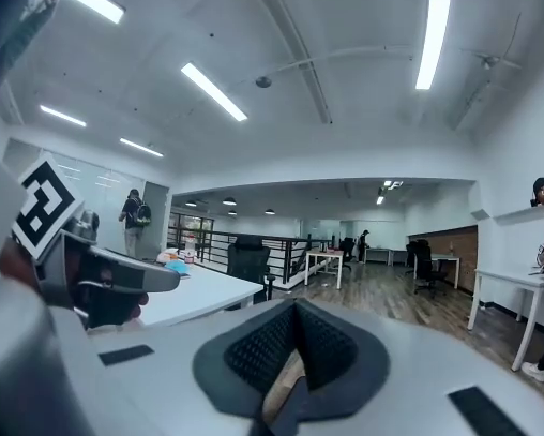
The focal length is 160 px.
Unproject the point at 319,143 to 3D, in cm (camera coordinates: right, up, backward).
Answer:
(96.6, 158.1, -311.0)

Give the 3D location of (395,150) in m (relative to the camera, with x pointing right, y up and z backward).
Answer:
(2.206, 1.257, -2.308)

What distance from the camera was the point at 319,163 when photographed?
3.065 metres

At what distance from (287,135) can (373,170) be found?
2074mm

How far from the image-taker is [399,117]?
7.476 feet

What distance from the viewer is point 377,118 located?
250.9cm

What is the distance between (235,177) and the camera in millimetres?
4213

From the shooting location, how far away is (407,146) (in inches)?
86.33

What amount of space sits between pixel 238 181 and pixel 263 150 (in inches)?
40.14

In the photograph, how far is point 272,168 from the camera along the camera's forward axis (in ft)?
11.921

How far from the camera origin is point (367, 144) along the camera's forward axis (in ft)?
8.511

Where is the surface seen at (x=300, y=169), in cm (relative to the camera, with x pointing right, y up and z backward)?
(58.0, 101.3, -326.7)

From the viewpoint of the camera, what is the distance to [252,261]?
6.269ft

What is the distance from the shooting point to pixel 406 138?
2.208 meters
